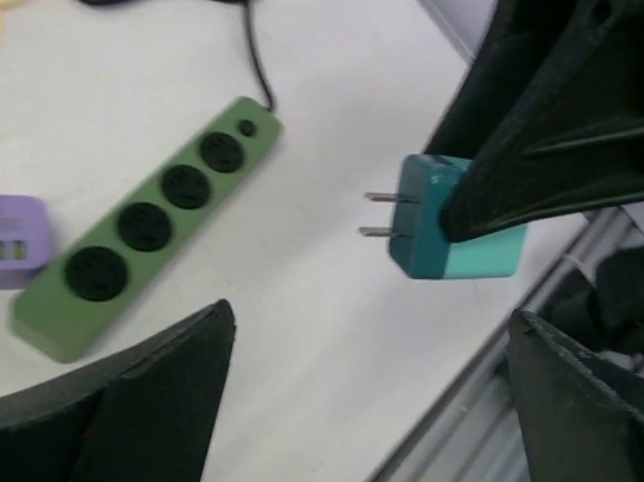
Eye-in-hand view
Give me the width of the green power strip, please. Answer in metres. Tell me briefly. The real width of the green power strip is roughly 0.048 metres.
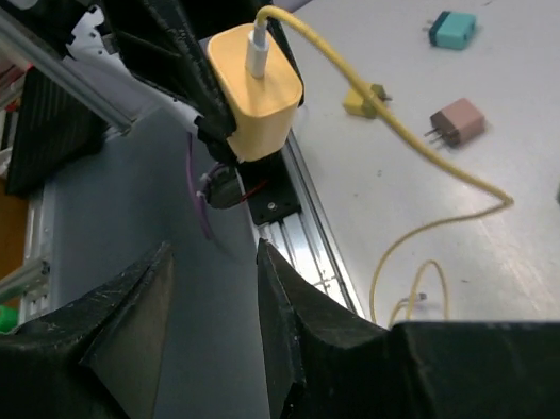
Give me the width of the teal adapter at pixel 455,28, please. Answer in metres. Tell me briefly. The real width of the teal adapter at pixel 455,28 is roughly 0.058 metres.
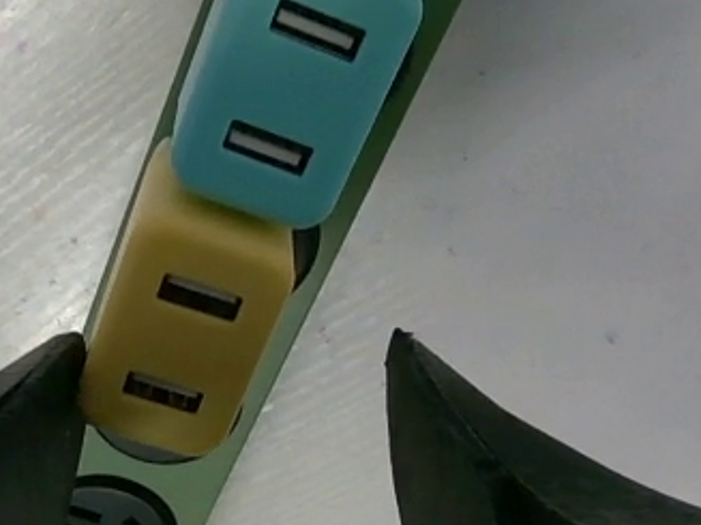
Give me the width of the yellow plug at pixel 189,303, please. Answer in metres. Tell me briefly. The real width of the yellow plug at pixel 189,303 is roughly 0.026 metres.
